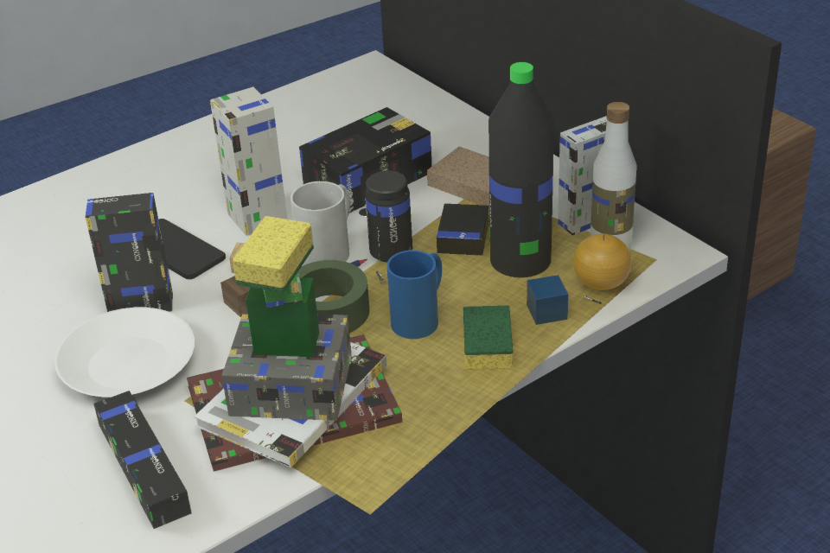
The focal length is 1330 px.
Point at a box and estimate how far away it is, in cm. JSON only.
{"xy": [462, 229], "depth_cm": 193.5}
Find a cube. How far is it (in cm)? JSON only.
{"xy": [547, 299], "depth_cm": 177.6}
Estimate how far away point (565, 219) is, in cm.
196.1
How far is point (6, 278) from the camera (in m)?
1.94
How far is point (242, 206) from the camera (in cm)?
196.6
